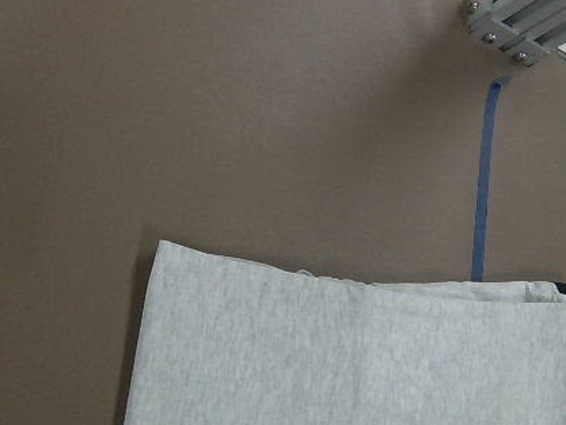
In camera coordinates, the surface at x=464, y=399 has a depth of 383 millimeters.
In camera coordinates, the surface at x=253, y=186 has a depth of 355 millimeters.
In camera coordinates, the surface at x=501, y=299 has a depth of 425 millimeters.
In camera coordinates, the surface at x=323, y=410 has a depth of 341 millimeters.
